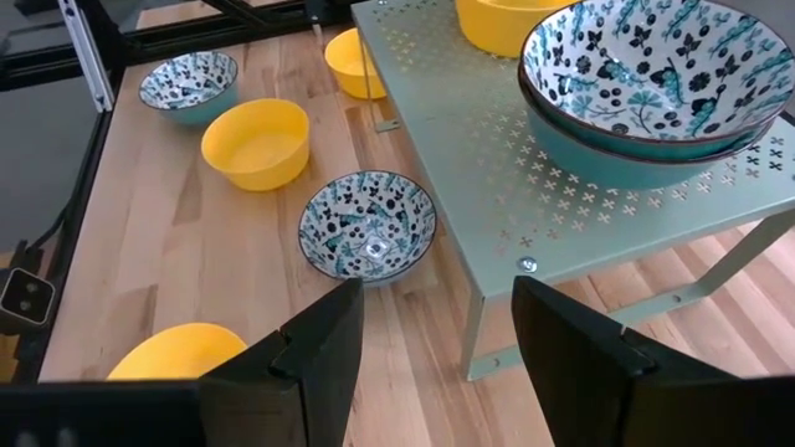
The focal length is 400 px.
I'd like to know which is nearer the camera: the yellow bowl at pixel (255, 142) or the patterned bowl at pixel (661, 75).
The patterned bowl
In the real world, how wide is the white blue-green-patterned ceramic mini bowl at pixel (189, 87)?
Approximately 126 mm
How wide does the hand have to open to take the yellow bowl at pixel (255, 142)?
Approximately 120 mm
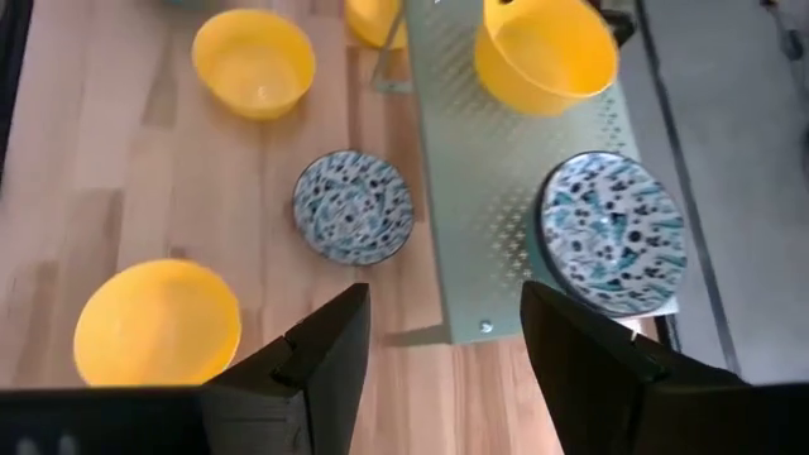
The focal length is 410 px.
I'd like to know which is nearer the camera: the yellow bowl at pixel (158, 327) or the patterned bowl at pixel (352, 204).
The yellow bowl
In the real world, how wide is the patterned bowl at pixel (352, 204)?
Approximately 119 mm
